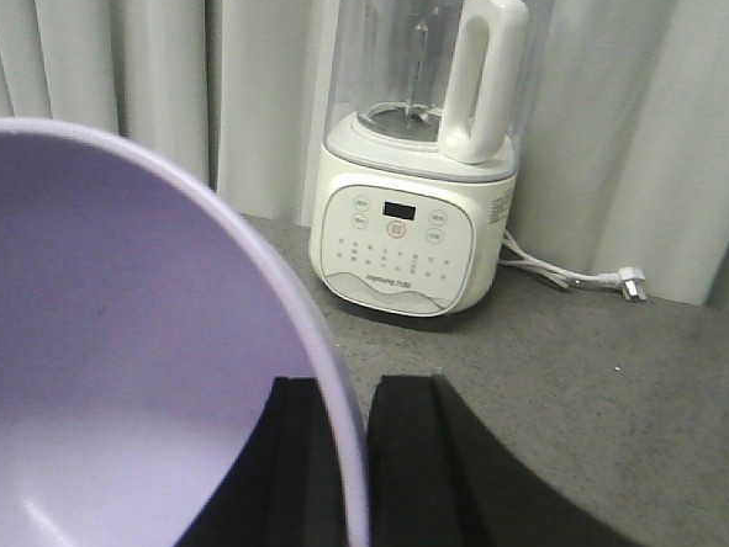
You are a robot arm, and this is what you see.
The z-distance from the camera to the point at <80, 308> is 15 centimetres.
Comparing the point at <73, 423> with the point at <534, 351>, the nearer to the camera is the point at <73, 423>.
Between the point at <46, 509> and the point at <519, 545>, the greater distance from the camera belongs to the point at <46, 509>.
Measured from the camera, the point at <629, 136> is 68 centimetres away.
